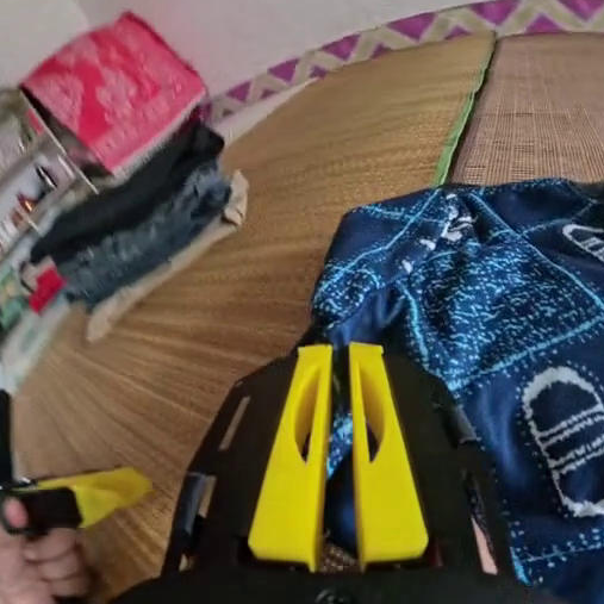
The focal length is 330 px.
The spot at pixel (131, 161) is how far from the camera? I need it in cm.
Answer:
194.0 centimetres.
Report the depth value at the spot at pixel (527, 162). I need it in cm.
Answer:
35.6 centimetres.
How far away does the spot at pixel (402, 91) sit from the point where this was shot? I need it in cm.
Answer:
79.6 centimetres.
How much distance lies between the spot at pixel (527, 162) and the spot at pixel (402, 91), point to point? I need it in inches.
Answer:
23.1 inches.
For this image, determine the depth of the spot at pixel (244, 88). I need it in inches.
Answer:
80.9 inches.
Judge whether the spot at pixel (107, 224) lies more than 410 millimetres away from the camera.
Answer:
Yes.
